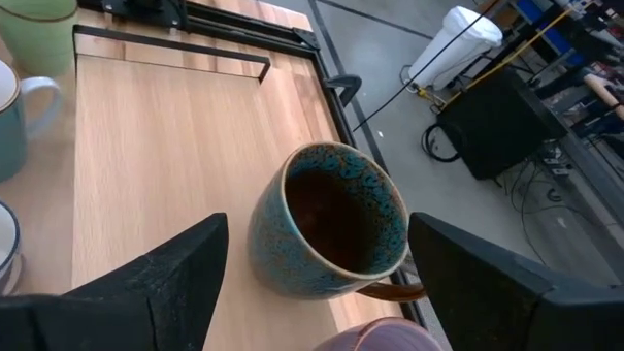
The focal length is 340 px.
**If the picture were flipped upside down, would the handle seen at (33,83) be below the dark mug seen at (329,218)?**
yes

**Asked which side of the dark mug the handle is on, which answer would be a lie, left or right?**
right

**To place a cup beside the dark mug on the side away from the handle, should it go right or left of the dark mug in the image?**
right

